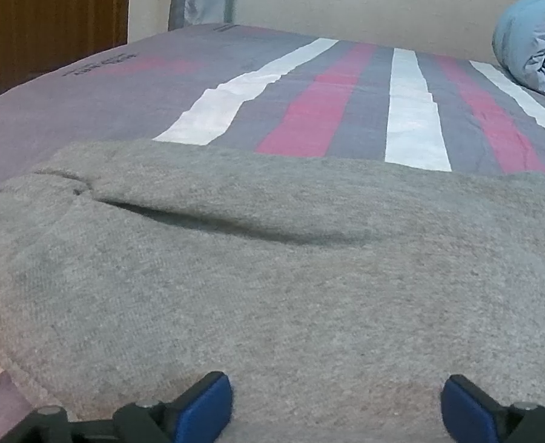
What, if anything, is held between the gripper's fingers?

Nothing

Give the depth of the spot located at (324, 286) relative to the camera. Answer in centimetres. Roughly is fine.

18

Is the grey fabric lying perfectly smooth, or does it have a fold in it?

It has a fold in it

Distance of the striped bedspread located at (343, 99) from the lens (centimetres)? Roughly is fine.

51

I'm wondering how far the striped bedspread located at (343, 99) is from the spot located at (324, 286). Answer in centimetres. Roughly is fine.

38

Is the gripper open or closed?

The gripper is open, with its two fingers spread wide apart.

